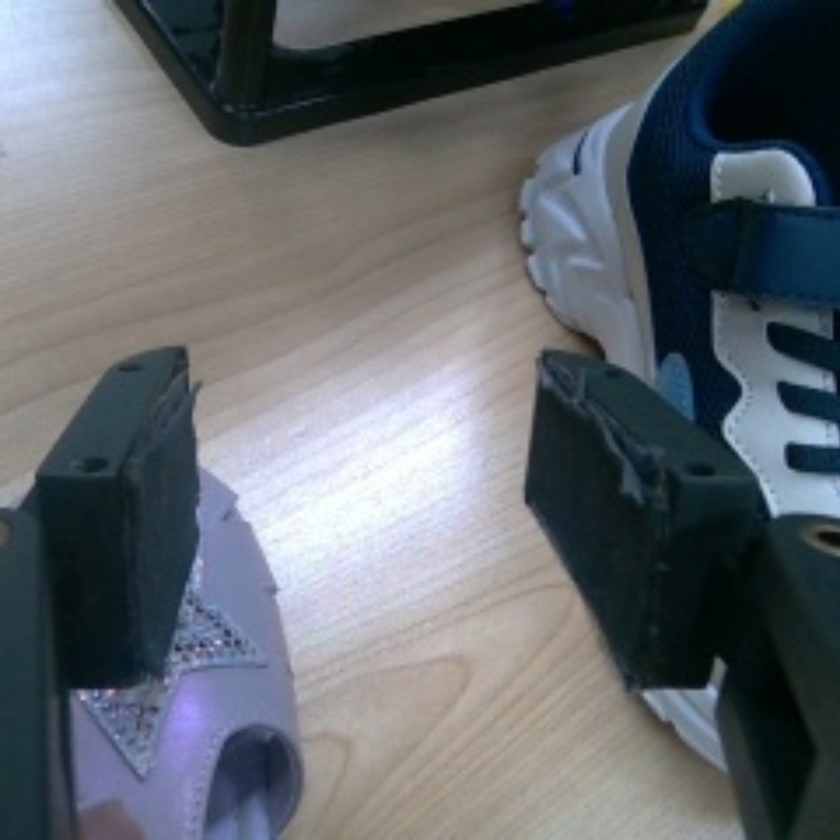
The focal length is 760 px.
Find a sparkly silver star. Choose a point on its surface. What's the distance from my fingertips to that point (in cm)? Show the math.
Where the fingertips would meet: at (347, 387), depth ≈ 10.8 cm
Sparkly silver star: at (208, 645), depth ≈ 13.5 cm
Forward = object depth − fingertip depth = 13.5 − 10.8 = 2.7 cm
Right of the fingertips ≈ -2.4 cm
Down from the fingertips ≈ 4.5 cm
Total distance = √(forward² + right² + down²) = √(2.7² + (-2.4)² + 4.5²) = 5.8 cm
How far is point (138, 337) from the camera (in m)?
0.222
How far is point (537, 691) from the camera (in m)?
0.190
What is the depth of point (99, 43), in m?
0.284
